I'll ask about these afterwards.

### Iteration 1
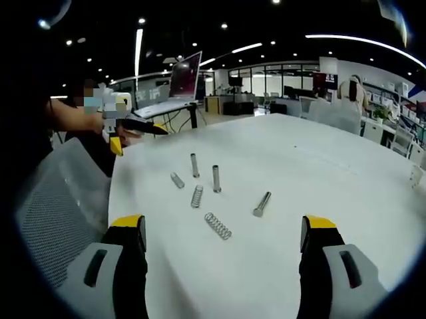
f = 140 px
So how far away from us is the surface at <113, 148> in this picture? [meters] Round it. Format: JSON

{"result_m": 0.24}


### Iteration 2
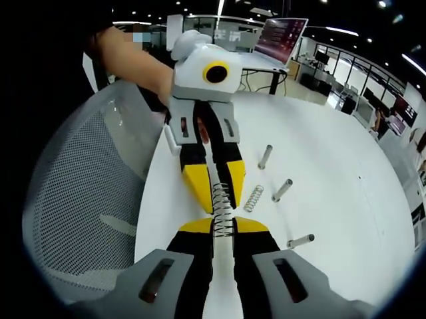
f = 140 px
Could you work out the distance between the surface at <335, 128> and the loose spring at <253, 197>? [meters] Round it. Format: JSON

{"result_m": 0.54}

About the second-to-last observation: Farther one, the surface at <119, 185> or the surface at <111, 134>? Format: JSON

{"result": "surface at <119, 185>"}

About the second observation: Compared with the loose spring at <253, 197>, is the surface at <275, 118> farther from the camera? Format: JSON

{"result": true}

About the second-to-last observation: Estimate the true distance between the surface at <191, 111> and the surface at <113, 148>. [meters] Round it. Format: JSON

{"result_m": 0.61}

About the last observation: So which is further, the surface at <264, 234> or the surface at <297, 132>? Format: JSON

{"result": "surface at <297, 132>"}

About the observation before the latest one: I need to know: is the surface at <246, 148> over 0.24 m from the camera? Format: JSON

{"result": true}

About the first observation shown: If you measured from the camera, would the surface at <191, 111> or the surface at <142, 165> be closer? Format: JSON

{"result": "surface at <142, 165>"}

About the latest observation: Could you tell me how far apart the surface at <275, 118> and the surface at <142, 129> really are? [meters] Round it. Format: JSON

{"result_m": 0.40}

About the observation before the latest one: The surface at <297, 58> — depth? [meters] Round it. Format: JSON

{"result_m": 3.89}

